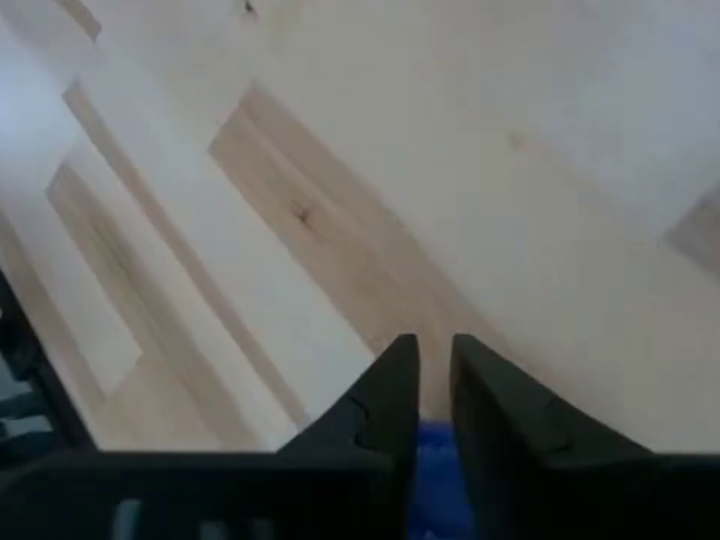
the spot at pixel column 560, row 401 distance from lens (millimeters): 71
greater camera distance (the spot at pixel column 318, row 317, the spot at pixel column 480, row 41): spot at pixel column 318, row 317
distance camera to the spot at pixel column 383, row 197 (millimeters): 162
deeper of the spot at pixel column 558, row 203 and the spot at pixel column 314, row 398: spot at pixel column 314, row 398
